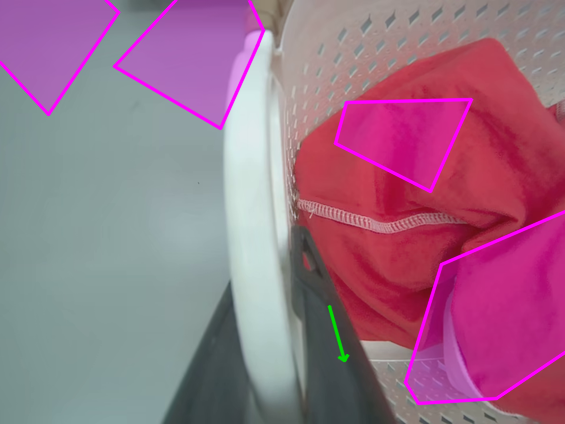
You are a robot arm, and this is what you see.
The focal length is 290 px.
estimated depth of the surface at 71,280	0.255 meters
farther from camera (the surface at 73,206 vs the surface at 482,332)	the surface at 73,206
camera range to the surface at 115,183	0.275 meters
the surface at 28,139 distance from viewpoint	0.273 meters
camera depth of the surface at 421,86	0.151 meters
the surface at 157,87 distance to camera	0.289 meters
